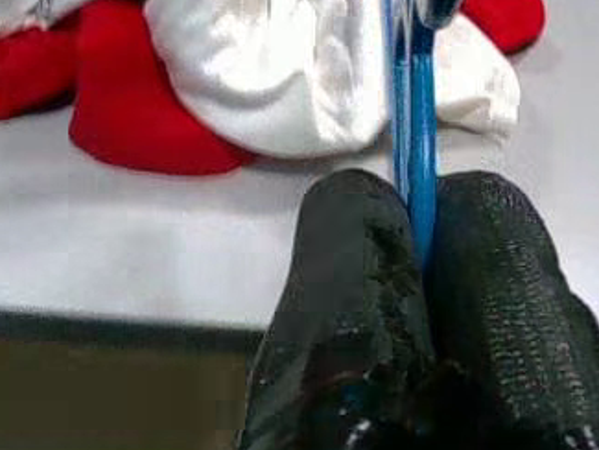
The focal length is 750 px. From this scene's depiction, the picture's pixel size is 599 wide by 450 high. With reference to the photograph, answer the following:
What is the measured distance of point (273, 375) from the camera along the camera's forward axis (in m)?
0.06

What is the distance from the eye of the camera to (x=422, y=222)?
0.08 m

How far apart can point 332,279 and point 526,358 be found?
18 mm

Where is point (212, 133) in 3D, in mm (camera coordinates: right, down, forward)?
(-34, -37, 301)

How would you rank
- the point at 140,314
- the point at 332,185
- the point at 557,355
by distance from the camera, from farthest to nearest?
the point at 140,314, the point at 332,185, the point at 557,355

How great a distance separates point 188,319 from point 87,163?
0.283 ft

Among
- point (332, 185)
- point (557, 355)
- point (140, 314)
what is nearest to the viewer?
point (557, 355)

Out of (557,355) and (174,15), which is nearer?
(557,355)

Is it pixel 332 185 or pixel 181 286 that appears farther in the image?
pixel 181 286

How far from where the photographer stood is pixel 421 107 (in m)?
0.09

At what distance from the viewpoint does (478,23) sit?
17.00 inches

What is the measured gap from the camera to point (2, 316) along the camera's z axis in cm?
23.7

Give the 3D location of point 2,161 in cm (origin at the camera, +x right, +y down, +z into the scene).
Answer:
(-11.0, -2.4, 28.7)

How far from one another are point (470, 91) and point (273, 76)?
0.365 feet

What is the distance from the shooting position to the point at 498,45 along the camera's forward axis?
0.44 meters

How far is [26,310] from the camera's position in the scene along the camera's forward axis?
23.9 centimetres

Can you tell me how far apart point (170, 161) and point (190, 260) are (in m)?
0.05

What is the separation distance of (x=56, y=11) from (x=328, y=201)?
0.875 feet

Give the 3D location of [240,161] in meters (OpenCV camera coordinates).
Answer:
(-0.024, -0.026, 0.312)

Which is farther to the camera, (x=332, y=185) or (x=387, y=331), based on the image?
(x=332, y=185)

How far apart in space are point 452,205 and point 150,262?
19.4 centimetres

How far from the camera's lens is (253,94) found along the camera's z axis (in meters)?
0.29

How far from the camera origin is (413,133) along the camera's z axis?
90mm
